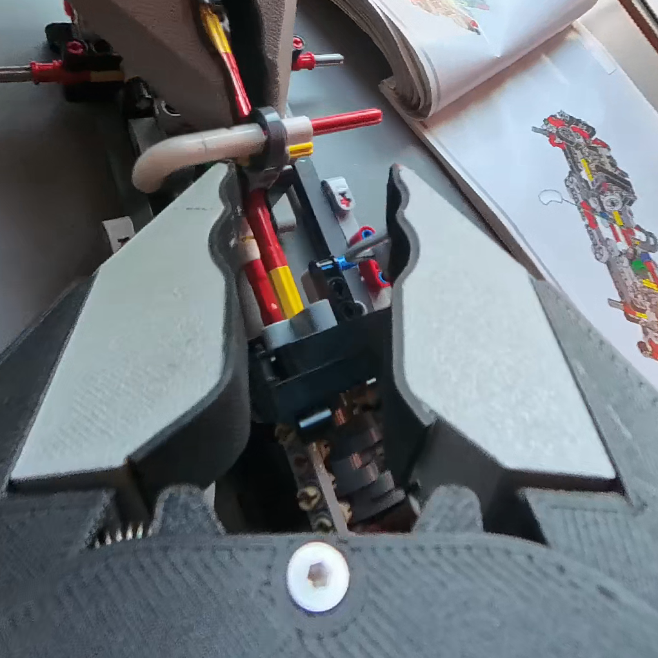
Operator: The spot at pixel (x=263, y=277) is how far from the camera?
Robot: 14.5 cm
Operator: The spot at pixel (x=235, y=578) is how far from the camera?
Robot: 5.6 cm
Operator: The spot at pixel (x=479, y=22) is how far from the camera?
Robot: 24.1 cm
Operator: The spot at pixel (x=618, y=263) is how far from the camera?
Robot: 26.9 cm
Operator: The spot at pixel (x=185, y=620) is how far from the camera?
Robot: 5.3 cm
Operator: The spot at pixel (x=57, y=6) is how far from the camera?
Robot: 17.2 cm
